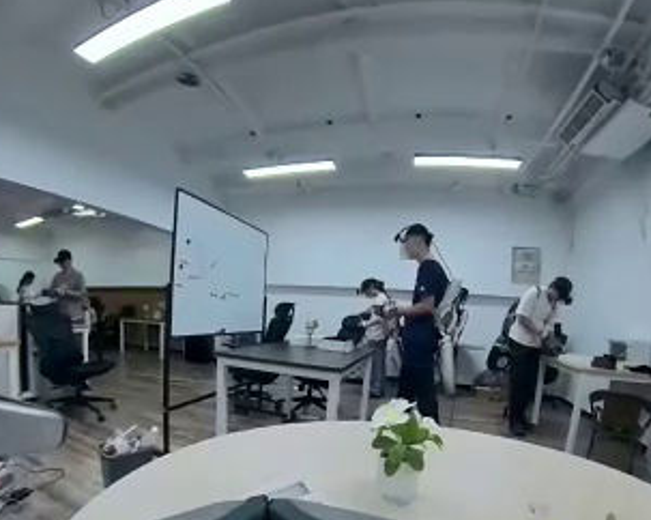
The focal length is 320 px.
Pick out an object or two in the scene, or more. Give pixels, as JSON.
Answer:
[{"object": "calculator", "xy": [286, 493]}]

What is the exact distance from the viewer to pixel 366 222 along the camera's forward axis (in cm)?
558.6

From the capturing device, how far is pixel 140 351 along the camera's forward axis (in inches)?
207.76

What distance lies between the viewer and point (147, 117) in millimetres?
3928

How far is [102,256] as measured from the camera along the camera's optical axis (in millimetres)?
5340

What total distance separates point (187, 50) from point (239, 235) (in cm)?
205.9

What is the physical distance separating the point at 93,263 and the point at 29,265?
1.31m

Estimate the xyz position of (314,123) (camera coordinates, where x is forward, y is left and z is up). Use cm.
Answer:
(440.7, 10.9, 183.9)

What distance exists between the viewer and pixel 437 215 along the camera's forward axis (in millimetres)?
5384

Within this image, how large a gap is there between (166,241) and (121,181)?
1.57m

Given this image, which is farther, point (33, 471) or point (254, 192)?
point (254, 192)

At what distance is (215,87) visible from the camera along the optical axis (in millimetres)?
3430

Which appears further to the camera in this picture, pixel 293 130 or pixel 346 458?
pixel 293 130

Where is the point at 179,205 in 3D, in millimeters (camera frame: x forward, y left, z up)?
(1908, 883, 367)

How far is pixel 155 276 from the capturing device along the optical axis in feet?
16.93

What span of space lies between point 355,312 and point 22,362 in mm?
4664

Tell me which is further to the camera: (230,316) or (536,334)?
(536,334)

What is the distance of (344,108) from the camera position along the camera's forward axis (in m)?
4.12
